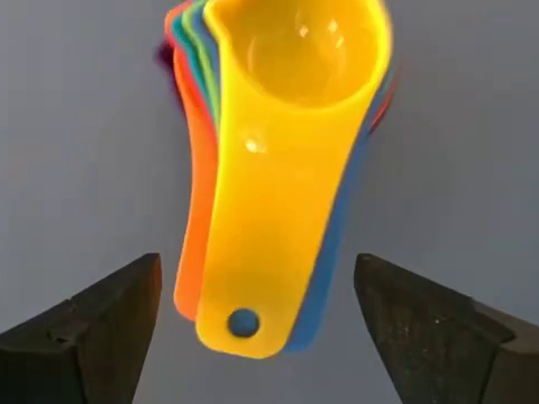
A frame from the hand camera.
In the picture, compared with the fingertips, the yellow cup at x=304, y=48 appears higher.
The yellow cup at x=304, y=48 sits 2.7 inches from the gripper's fingertips.
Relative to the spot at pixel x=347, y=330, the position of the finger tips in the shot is higher.
